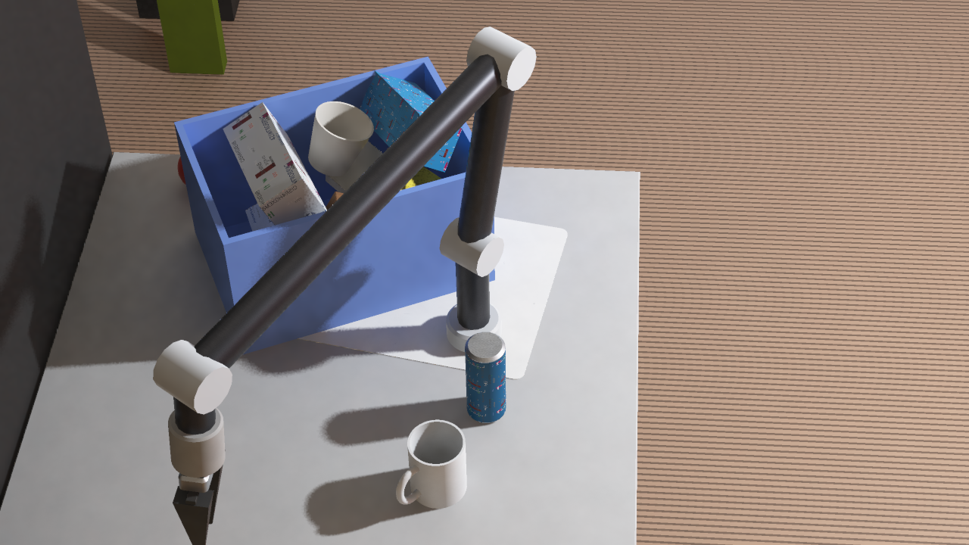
In reality, the box located at <272, 167> is 0.08 m wide.
Physically, the cup located at <338, 137> is about 0.10 m in length.
The longest visible dimension of the mug located at <434, 478> is 0.11 m.
The actual distance between the mug located at <434, 478> and the cup located at <338, 137> is close to 0.50 m.
To fit around the cup located at <338, 137>, the fingers should spread 0.07 m.
In camera coordinates, the can located at <485, 377> has a depth of 2.25 m.
The real-world distance between the box located at <272, 167> and the can located at <485, 377> is approximately 0.41 m.
Edge to edge, the mug located at <434, 478> spans 0.07 m.
